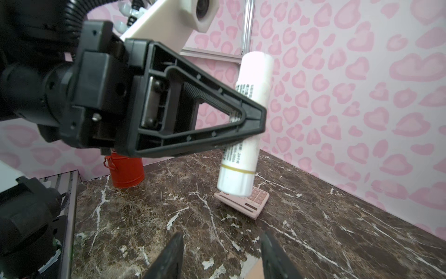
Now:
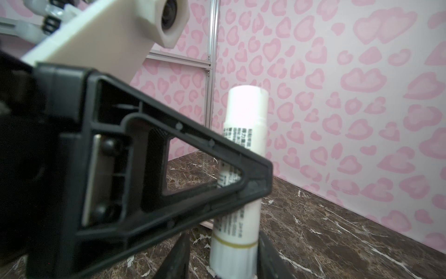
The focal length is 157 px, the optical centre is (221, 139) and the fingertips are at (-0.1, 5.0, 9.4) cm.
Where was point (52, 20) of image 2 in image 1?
[132, 18]
